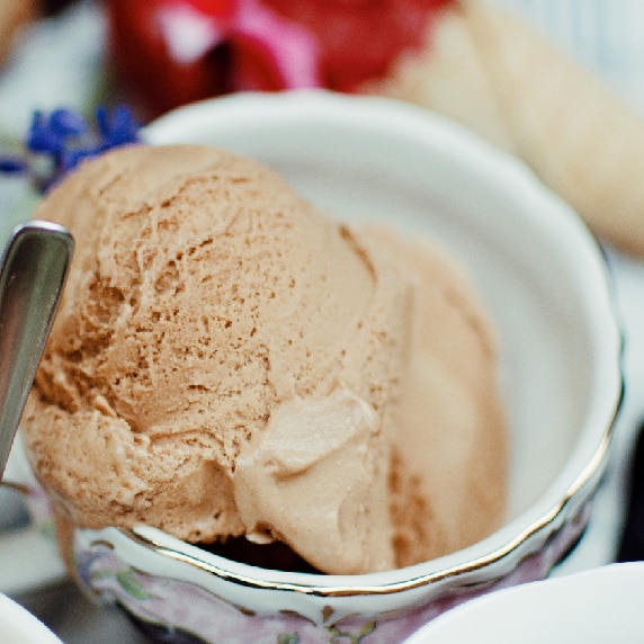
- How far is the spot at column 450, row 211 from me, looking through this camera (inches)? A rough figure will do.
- Estimated at 10 in.
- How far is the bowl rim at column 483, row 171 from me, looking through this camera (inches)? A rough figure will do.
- Estimated at 9 in.
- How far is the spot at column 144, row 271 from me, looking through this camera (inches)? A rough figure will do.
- Estimated at 7 in.
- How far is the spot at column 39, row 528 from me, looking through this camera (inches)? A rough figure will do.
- Estimated at 8 in.
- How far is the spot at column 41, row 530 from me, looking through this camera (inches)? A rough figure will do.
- Estimated at 8 in.
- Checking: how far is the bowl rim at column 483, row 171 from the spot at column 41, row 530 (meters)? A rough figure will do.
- I get 0.10 m.
